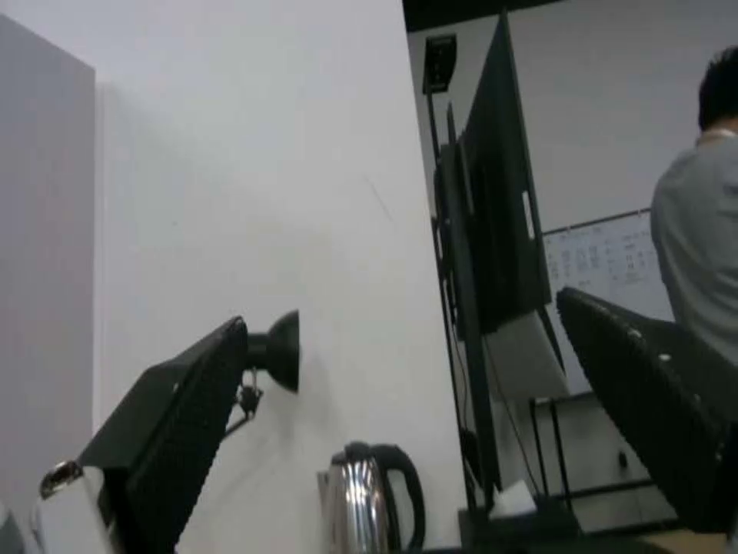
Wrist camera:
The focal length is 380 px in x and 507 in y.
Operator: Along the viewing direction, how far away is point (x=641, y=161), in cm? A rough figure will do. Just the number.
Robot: 281
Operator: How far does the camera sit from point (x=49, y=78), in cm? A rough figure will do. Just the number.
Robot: 86
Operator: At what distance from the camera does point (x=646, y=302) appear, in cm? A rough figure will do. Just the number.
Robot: 254
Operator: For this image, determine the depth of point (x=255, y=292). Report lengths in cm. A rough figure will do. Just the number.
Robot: 89
